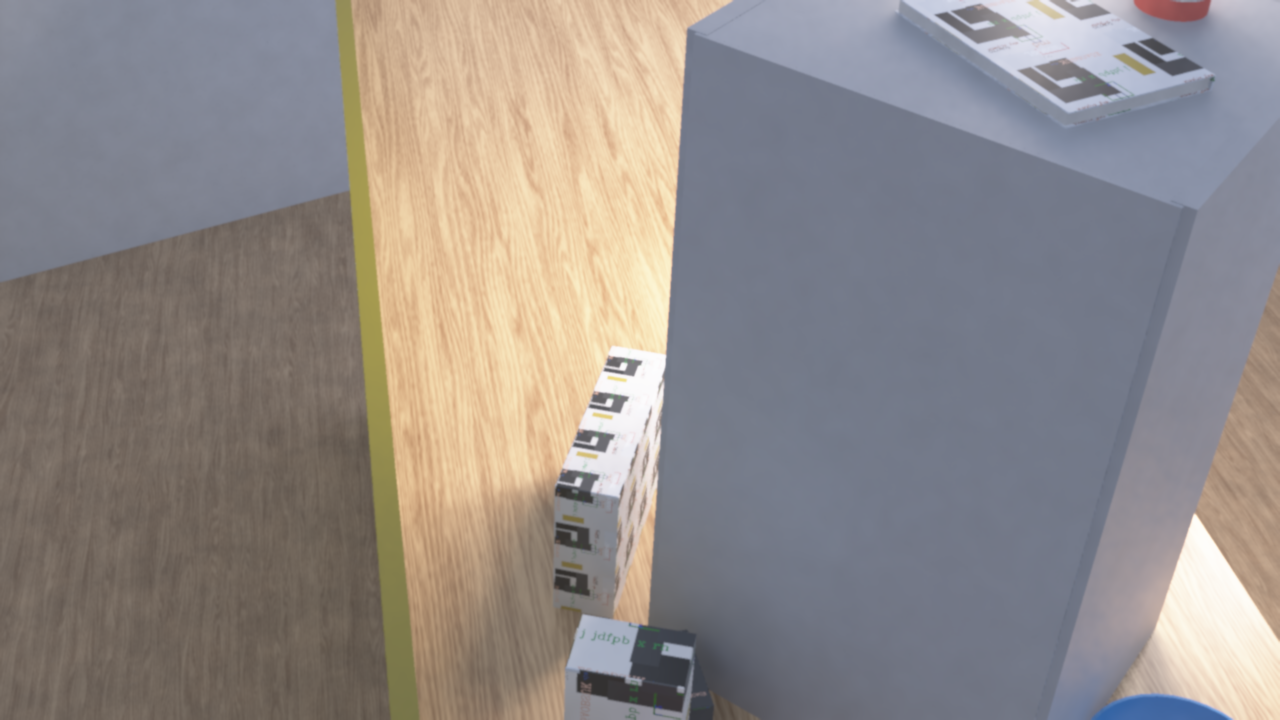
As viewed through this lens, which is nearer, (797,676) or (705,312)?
(705,312)

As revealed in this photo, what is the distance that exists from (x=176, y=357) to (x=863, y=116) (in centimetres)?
239.5

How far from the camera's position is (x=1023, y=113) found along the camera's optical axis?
3.372ft

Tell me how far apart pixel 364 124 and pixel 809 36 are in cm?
122.6

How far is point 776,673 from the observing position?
1.375 meters

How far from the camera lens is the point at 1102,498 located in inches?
42.68

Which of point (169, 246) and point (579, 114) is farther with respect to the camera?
point (169, 246)

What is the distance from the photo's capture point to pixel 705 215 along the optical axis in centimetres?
117.2

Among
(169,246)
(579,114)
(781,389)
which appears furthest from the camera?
(169,246)

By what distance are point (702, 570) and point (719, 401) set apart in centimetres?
18.4

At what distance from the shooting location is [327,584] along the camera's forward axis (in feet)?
8.917

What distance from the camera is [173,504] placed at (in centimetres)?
285.7

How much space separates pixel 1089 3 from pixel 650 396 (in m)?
0.572

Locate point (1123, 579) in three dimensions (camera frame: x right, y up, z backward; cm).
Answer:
(37.4, -17.0, -125.2)

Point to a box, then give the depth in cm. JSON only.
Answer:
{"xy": [608, 484], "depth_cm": 142.7}

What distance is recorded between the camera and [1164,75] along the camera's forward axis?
1.053 metres

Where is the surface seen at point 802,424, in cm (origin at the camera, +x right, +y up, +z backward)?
(12.2, -4.8, -121.4)

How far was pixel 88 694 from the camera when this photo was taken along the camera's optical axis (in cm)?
251.0
